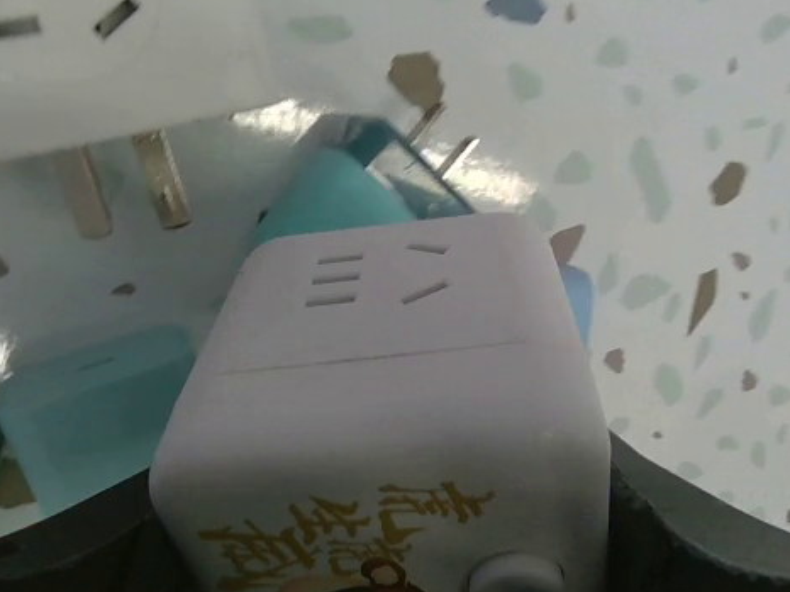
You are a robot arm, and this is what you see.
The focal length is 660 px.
Tell the distance of the fingers tips to the white cube socket seen at (x=394, y=401).
Options: 6.9 centimeters | 10.7 centimeters
6.9 centimeters
